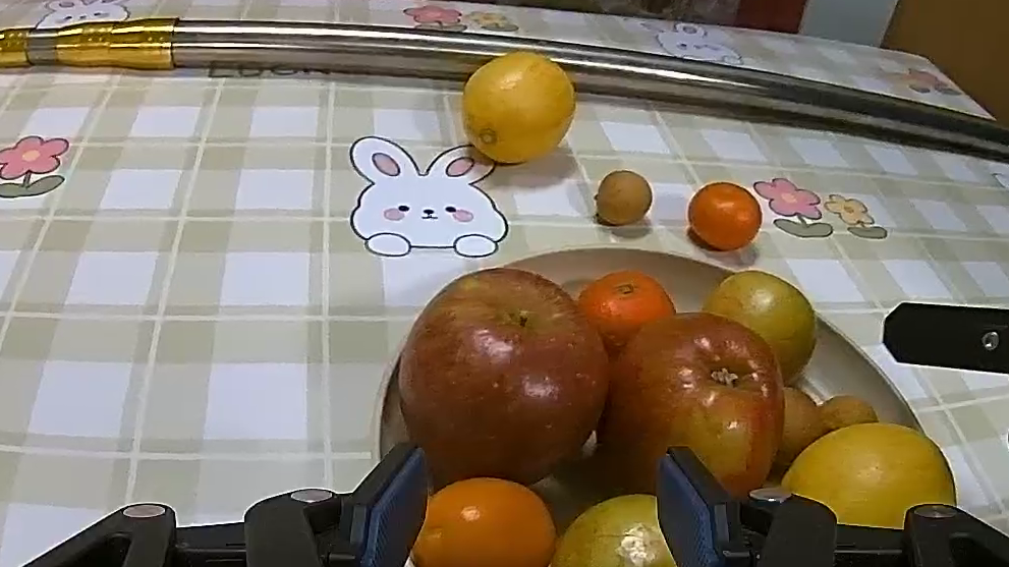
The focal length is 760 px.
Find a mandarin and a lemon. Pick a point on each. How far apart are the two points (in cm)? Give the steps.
Mandarin: pixel (723, 216), depth: about 35.4 cm
Lemon: pixel (519, 106), depth: about 35.8 cm
Gap in the image plane: about 11.0 cm
Depth gap = 35.8 - 35.4 = 0.4 cm
Straight-line distance = sqrt(gap in the image plane^2 + depth gap^2) = sqrt(11.0^2 + 0.4^2) = 11.0 cm
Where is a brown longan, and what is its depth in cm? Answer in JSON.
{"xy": [624, 197], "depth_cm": 35.6}
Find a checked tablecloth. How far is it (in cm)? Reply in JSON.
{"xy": [95, 307], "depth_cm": 26.1}
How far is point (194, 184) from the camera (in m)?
0.329
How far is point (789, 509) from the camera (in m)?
0.101
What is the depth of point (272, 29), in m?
0.409
